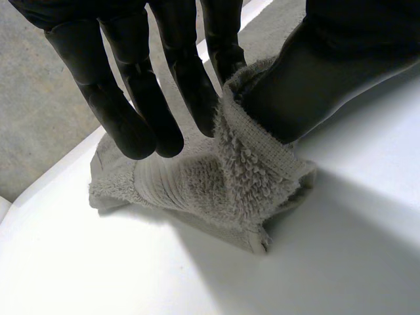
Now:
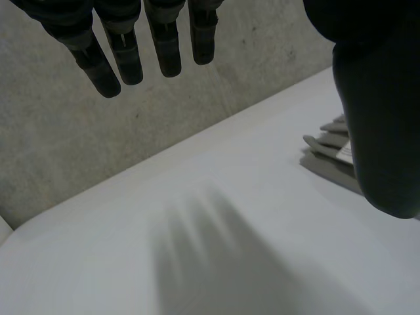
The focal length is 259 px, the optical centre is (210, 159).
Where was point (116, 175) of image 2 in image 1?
[89, 135]
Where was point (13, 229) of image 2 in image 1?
[11, 202]
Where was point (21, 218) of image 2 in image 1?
[16, 191]
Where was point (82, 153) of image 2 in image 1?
[52, 122]
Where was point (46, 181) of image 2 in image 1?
[27, 154]
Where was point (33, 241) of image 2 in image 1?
[33, 200]
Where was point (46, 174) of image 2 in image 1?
[25, 148]
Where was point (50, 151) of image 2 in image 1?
[21, 126]
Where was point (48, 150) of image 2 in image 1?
[19, 125]
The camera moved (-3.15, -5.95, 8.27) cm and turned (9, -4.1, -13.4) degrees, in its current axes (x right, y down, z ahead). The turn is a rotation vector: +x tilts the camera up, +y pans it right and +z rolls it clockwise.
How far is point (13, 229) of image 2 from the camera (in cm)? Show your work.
Match in image 1: (11, 202)
Lens distortion: small
With the camera's turn undone = (11, 202) rotated by (-9, 4.1, 13.4) degrees = (26, 197)
Parallax in y = 197 - 229 = -32 px
Pixels from centre = 197 - 159 = 38 px
Depth = (focal length * move down - pixels from centre * move ahead) / parallax = (259 * (-5.95) - 38 * 8.27) / (-32) = (-1541.05 - 314.26) / (-32) = -1855.31 / (-32) = 58.0 cm
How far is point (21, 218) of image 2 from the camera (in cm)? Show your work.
Match in image 1: (16, 191)
Lens distortion: small
With the camera's turn undone = (16, 191) rotated by (-9, 4.1, 13.4) degrees = (34, 187)
Parallax in y = 187 - 218 = -31 px
Pixels from centre = 187 - 159 = 28 px
Depth = (focal length * move down - pixels from centre * move ahead) / parallax = (259 * (-5.95) - 28 * 8.27) / (-31) = (-1541.05 - 231.56) / (-31) = -1772.61 / (-31) = 57.2 cm
